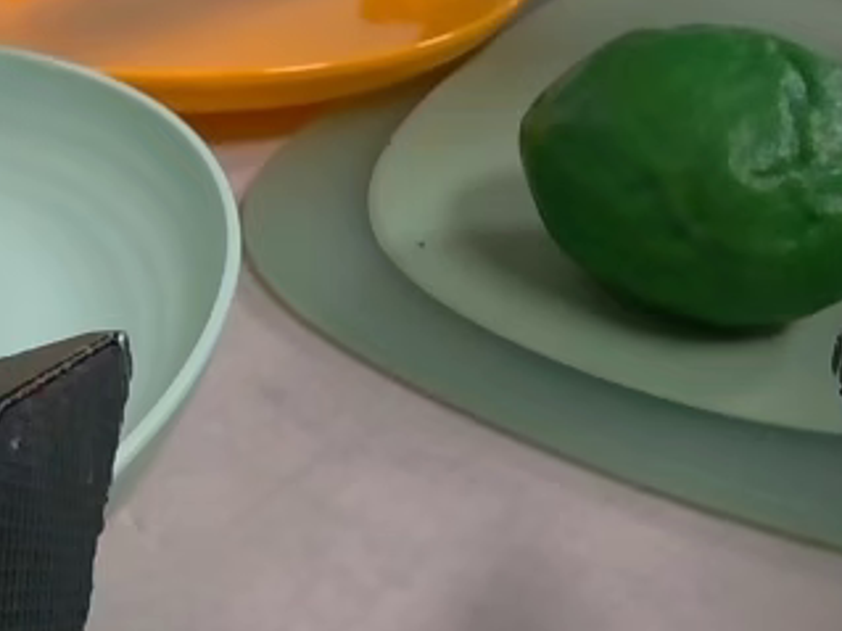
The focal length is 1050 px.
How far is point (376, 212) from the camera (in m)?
0.218
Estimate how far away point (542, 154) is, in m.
0.180
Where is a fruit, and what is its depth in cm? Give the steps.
Pixel: (727, 175)
Edges: (647, 311), (783, 39)
Size in the image = sqrt((783 - 647)^2 + (311 - 39)^2) = 304 px
Actual size: about 5.1 cm
Depth = focal length * actual size / size in the image = 1050 * 5.1 / 304 = 17.6 cm
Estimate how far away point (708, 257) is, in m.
0.167
